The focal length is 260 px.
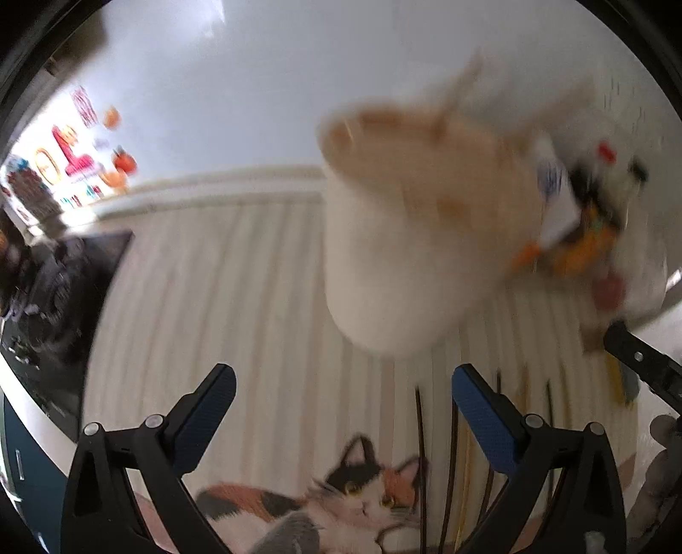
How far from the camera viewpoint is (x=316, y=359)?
0.893 feet

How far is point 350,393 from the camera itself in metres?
0.254

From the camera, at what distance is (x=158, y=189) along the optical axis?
0.356 m

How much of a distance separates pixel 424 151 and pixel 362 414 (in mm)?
236

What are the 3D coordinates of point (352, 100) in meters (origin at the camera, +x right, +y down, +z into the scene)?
(0.011, -0.213, 0.239)

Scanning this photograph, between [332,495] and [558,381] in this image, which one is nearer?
[332,495]

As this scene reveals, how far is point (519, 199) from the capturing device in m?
0.111

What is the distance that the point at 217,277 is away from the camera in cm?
32.3

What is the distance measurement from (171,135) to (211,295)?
24.4cm

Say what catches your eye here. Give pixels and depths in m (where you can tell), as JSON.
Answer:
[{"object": "cream cylindrical utensil holder", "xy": [409, 256]}, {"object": "striped placemat", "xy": [213, 298], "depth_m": 0.308}]

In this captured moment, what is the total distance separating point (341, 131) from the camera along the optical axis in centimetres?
12.8

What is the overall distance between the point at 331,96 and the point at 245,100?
4.10 inches

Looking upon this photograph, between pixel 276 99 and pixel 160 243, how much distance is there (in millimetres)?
294

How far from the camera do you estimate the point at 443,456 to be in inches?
8.56

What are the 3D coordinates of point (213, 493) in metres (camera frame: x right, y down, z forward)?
(-0.142, 0.225, 0.194)

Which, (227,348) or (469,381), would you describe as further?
(227,348)

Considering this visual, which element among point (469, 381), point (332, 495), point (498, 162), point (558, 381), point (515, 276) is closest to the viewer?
point (469, 381)

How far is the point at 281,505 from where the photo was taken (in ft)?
0.637
